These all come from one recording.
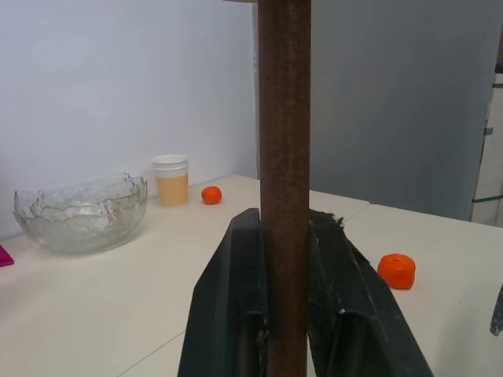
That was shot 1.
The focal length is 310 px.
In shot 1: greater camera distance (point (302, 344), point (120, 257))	point (120, 257)
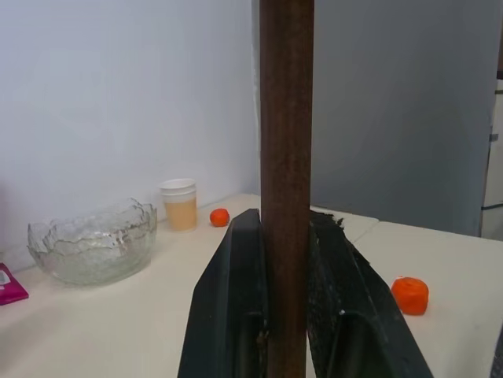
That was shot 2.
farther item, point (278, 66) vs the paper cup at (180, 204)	the paper cup at (180, 204)
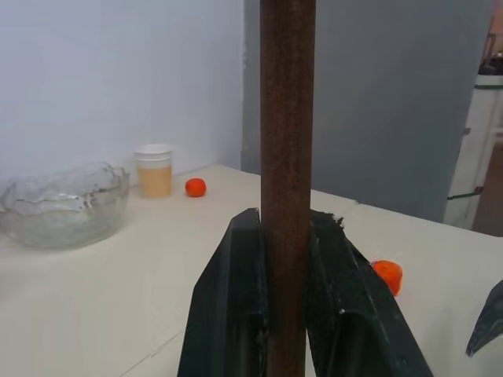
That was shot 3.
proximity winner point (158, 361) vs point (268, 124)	point (268, 124)
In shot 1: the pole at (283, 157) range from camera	7 cm
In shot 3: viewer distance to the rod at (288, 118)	7 cm
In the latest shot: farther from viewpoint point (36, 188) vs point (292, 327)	point (36, 188)
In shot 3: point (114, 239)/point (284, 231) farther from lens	point (114, 239)
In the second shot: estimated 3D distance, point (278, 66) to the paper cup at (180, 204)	57 cm
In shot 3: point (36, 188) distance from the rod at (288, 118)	54 cm
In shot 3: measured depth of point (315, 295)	7 cm
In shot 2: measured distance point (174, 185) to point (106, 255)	26 cm
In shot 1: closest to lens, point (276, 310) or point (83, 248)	point (276, 310)
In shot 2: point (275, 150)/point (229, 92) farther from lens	point (229, 92)
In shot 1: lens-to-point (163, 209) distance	62 cm
